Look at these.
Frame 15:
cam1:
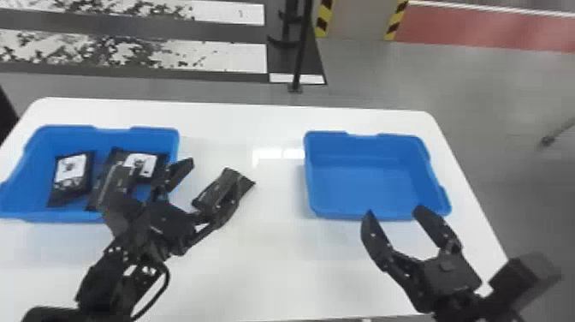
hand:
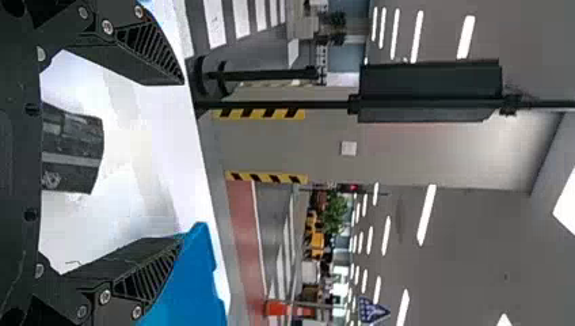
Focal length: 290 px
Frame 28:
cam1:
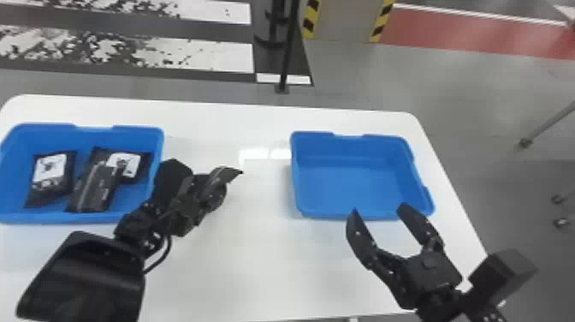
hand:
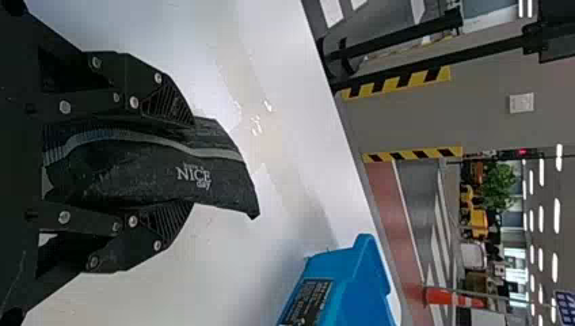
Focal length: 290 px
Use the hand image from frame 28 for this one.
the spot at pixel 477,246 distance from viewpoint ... 8.19 m
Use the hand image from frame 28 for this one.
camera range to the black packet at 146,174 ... 0.13 m
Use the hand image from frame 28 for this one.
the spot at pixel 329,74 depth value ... 2.24 m
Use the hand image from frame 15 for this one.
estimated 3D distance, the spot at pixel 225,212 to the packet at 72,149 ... 2.77 m
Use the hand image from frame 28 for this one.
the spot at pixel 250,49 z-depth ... 0.30 m
